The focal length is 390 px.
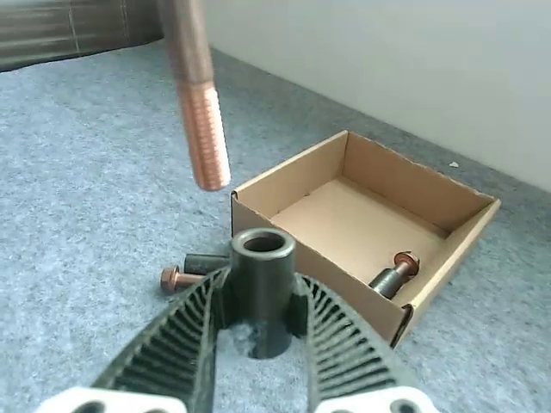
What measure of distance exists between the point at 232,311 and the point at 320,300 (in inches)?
1.02

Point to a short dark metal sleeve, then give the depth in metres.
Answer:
(261, 267), 0.104 metres

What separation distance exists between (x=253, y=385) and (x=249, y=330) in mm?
139

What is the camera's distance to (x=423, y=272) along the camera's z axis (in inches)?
11.21

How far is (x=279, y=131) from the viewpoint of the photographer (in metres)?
0.481

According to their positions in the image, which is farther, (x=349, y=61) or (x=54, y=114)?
(x=349, y=61)

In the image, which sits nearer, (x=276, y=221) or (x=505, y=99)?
(x=276, y=221)

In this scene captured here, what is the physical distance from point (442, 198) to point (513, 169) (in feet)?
0.508

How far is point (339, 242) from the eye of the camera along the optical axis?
1.085 ft

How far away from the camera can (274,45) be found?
59.1 cm

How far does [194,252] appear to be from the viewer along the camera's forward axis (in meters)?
0.310

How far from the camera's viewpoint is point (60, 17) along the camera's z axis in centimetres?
58.1

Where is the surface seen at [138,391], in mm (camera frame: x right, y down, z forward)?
(-29, 37, 77)

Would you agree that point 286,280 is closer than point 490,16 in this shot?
Yes

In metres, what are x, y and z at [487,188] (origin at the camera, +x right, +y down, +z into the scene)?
(0.216, -0.019, 0.417)

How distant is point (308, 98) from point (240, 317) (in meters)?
0.491

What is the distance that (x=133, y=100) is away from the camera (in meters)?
0.513

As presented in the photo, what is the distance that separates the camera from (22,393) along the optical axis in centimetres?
21.6
